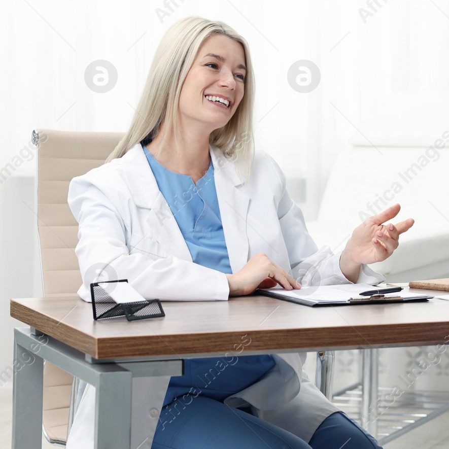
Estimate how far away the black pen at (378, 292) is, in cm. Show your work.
Opposite edges: (359, 293), (402, 289)
Real size across the view ≈ 8.4 cm
Size in the image = √((402 − 359)² + (293 − 289)²) = 43 px
Focal length ≈ 1940 px
Distance from the camera = focal length × real size ÷ size in the image = 1940 × 8.4 ÷ 43 = 379.0 cm
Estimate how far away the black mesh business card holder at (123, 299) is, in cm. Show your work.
Opposite edges: (92, 308), (160, 302)
Real size across the view ≈ 12.2 cm
Size in the image = √((160 − 92)² + (308 − 302)²) = 68 px
Distance from the camera = focal length × real size ÷ size in the image = 1940 × 12.2 ÷ 68 = 348.1 cm
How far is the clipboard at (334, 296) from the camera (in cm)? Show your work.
Opposite edges: (258, 290), (432, 297)
Real size across the view ≈ 33.8 cm
Size in the image = √((432 − 258)² + (297 − 290)²) = 174 px
Distance from the camera = focal length × real size ÷ size in the image = 1940 × 33.8 ÷ 174 = 376.9 cm
